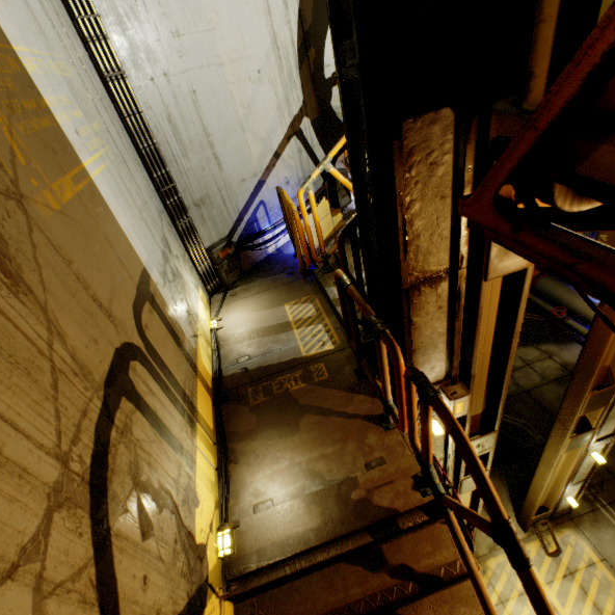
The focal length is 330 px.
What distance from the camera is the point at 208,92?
515 cm

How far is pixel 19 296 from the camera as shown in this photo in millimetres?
1588

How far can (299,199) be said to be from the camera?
4.70m

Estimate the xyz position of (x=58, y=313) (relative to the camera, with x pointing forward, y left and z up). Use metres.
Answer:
(1.83, 1.39, -0.03)

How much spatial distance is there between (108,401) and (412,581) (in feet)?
8.61

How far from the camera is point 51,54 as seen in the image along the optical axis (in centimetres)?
289

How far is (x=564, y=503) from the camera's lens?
7.10m

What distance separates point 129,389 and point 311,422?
196cm

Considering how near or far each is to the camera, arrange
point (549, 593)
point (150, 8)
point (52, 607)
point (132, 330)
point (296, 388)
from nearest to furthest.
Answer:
1. point (52, 607)
2. point (132, 330)
3. point (296, 388)
4. point (150, 8)
5. point (549, 593)

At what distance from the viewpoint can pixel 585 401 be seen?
177 inches

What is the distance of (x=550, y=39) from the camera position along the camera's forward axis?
4.14ft

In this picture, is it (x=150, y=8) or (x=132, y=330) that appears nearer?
(x=132, y=330)

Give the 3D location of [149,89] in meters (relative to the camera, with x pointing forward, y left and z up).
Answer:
(4.53, 2.19, 3.00)

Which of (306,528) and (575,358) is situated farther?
(575,358)

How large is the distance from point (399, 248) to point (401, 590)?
2.60 metres

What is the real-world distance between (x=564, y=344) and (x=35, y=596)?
43.5ft

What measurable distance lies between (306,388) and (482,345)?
1.99 metres

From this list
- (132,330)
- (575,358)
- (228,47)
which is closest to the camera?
(132,330)

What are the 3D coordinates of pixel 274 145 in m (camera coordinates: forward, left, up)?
(6.38, 0.64, 3.11)

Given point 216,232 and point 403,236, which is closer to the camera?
point 403,236

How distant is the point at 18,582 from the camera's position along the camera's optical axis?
1.15 meters

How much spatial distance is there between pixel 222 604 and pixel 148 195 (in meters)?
4.47

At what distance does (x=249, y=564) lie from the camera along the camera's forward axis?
2707 mm
